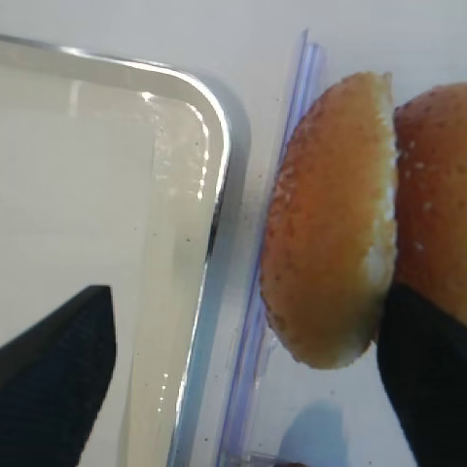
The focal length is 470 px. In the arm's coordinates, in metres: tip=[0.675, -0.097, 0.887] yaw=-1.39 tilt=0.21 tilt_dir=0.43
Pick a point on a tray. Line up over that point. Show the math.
Tray: pixel (82, 161)
Going straight down, the gripper lands at: (255, 236)
Offset right in the picture ≈ -0.077 m
Offset up in the picture ≈ 0.033 m
Picture right, in the arm's axes = (cos(yaw), sin(yaw)) = (cos(-1.39), sin(-1.39)) = (0.180, -0.984)
Picture up, in the arm's axes = (-sin(yaw), cos(yaw)) = (0.984, 0.180)
Move = offset right * picture right + offset up * picture up = -0.077 * (0.180, -0.984) + 0.033 * (0.984, 0.180) = (0.019, 0.082) m
Target = tip + move = (0.675, -0.097) + (0.019, 0.082) = (0.694, -0.015) m
Distance to move = sqrt(0.019^2 + 0.082^2) = 0.084 m
Lined up already (within 0.02 m)? 0.084 >= 0.02, so no
